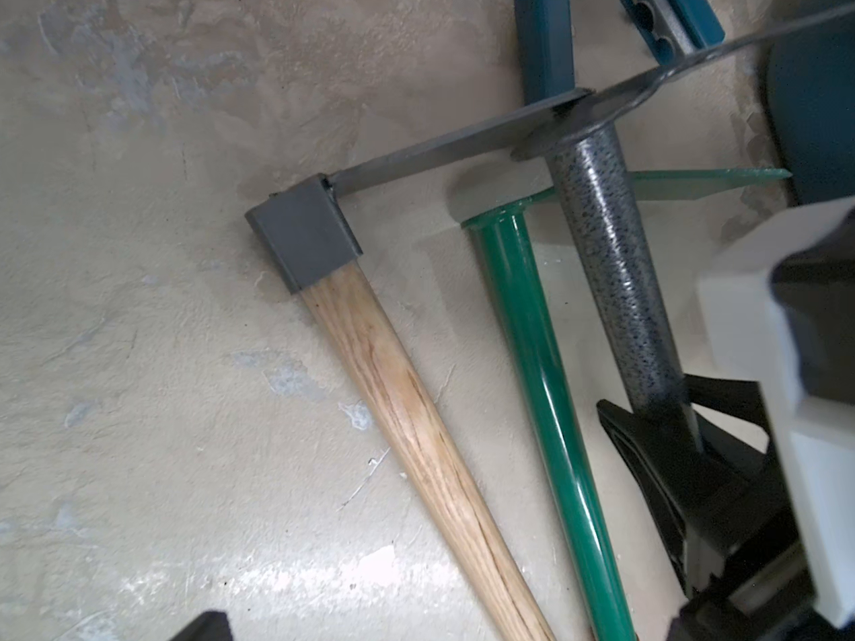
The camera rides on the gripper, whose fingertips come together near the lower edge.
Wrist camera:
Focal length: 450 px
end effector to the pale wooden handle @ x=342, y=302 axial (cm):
9.9
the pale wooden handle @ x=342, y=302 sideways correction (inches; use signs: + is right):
-1.6
